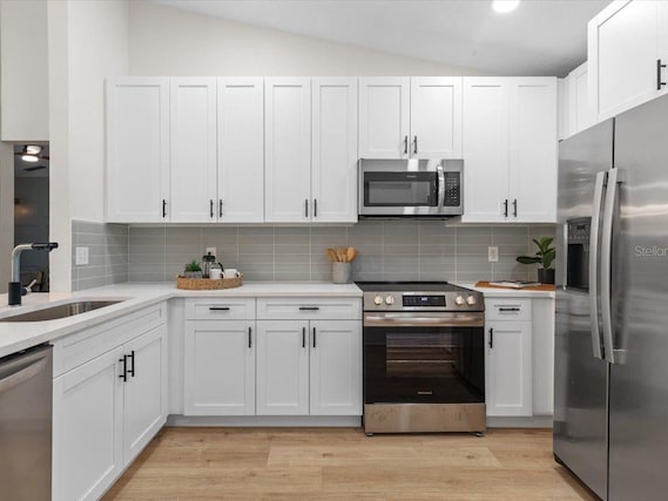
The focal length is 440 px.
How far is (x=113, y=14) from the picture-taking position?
3.18m

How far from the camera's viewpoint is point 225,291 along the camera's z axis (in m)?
2.92

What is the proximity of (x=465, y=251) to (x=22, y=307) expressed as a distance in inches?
118

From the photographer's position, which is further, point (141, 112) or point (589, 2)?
point (141, 112)

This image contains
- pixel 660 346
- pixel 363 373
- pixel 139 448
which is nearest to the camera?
pixel 660 346

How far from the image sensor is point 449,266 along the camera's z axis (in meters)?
3.61

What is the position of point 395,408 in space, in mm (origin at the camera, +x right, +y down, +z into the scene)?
(386, 1008, 2834)

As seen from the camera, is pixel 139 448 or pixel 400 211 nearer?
pixel 139 448

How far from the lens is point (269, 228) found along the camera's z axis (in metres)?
3.53

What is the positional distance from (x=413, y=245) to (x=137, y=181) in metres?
2.15

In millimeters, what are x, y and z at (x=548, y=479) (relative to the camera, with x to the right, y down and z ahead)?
(1127, 1204, 2373)

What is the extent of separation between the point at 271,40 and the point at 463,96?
1558 mm

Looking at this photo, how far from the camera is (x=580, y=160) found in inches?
87.4

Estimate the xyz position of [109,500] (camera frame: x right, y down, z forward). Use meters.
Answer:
(-1.07, 1.19, 2.08)

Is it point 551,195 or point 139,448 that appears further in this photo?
point 551,195

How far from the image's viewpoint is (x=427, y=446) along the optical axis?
271cm

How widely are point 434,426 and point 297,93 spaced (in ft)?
7.97

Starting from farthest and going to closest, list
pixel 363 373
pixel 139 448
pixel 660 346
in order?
pixel 363 373 → pixel 139 448 → pixel 660 346

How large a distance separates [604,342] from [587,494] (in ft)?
2.80

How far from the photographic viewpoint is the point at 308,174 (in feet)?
10.4

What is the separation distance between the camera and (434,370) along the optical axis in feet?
9.37

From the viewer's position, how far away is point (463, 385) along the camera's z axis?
9.43 feet

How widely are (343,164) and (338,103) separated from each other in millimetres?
437
